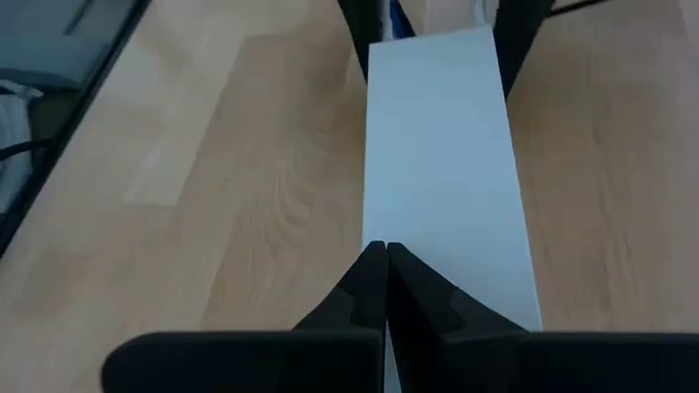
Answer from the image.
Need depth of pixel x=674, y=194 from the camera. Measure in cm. 12.3
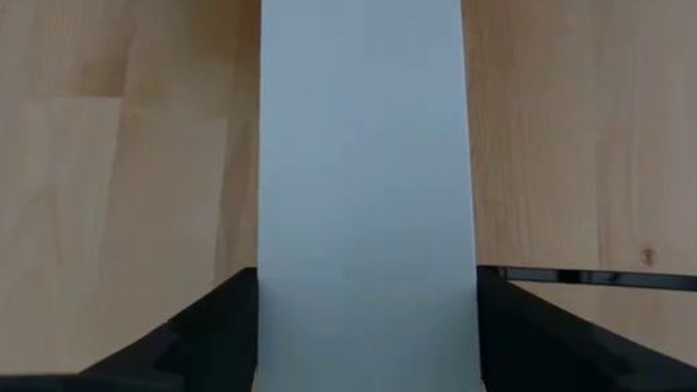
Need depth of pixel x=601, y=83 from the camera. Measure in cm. 15.9
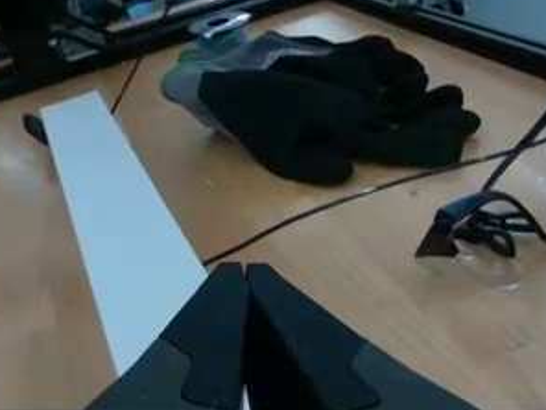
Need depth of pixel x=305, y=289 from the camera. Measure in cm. 32.7
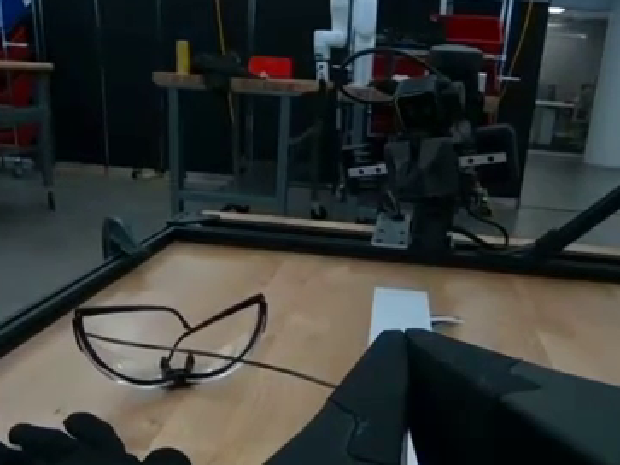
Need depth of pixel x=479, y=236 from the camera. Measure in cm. 81.2
